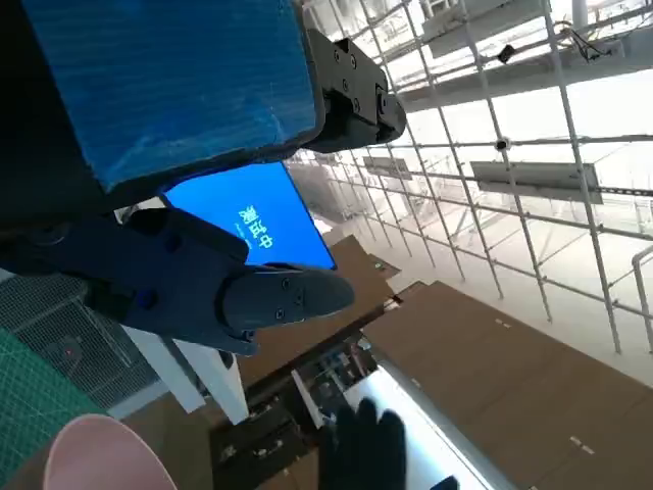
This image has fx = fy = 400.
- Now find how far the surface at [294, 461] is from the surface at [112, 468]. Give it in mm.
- approx 2574 millimetres
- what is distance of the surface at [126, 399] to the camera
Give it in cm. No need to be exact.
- Roughly 121 centimetres from the viewpoint.
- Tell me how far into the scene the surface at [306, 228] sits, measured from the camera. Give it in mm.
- The camera is 1103 millimetres from the surface at [306, 228].
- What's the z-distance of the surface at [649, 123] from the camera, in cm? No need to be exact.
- I'd say 220 centimetres.
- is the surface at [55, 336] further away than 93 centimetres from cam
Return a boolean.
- True
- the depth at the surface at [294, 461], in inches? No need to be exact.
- Close to 101 inches.
